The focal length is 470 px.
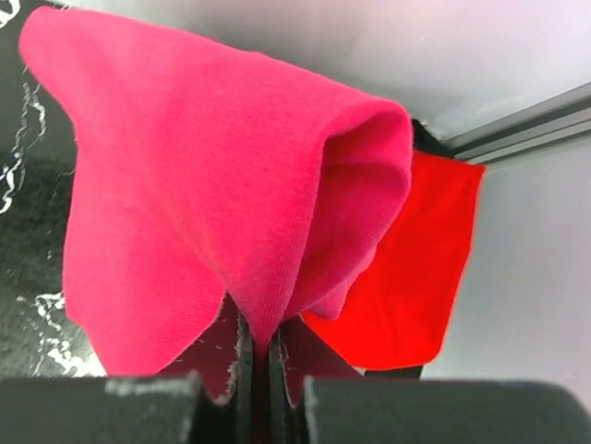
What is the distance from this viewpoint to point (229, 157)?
11.0 centimetres

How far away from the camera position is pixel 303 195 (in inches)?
3.91

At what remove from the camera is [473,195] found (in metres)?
0.316

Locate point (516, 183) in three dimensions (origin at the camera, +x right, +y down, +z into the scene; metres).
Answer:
(0.185, -0.032, 0.403)

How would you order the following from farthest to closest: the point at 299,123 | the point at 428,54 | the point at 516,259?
the point at 516,259 > the point at 428,54 > the point at 299,123

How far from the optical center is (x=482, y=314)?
396 mm

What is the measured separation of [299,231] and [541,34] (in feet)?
0.862

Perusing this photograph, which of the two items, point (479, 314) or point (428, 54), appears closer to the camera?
point (428, 54)

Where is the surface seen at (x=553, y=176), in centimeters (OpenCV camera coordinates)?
(19.6, -3.4, 36.7)

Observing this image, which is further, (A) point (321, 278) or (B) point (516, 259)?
(B) point (516, 259)

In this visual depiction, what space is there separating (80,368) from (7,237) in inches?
4.49

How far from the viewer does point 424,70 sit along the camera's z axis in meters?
0.357

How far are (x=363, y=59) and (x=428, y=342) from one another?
213 millimetres

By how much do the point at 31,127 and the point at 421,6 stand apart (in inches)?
11.53

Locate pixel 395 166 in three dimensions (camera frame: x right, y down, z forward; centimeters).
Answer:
(2.6, -1.4, 12.4)

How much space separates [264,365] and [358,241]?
51mm

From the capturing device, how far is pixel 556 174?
0.364 meters

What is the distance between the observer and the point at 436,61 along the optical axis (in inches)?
13.49

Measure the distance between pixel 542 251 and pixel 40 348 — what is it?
0.385 m

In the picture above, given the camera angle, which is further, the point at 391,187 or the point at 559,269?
the point at 559,269

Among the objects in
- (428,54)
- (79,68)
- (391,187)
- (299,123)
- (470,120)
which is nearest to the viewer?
(299,123)

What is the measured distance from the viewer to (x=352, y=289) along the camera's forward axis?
0.319m

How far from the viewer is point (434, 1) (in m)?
0.277
